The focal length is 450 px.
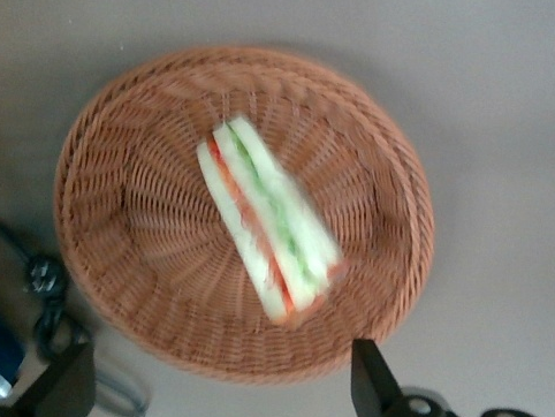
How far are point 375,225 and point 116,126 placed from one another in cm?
21.4

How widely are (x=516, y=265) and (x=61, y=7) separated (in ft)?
1.40

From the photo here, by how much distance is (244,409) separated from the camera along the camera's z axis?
495 mm

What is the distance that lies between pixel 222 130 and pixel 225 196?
0.05 metres

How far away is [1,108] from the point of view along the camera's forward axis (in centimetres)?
37.4

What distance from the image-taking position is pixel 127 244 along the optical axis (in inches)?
15.34

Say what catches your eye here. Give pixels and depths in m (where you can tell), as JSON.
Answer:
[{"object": "basket", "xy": [131, 202], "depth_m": 0.381}, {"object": "black cable", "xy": [44, 285]}]

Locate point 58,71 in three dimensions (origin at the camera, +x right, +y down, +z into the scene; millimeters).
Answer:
(-176, -109, 356)

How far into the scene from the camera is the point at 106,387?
0.50m

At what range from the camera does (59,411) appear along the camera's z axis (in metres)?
0.13

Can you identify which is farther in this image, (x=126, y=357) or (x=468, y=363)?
(x=126, y=357)

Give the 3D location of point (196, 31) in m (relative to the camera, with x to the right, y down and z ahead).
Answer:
(-0.061, -0.133, 0.332)

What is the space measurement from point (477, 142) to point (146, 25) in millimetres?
270

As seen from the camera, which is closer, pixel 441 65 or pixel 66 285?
pixel 441 65

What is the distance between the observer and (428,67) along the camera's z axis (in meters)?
0.33

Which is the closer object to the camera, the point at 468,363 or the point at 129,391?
the point at 468,363

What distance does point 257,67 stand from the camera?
0.946ft

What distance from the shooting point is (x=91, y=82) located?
0.36 m
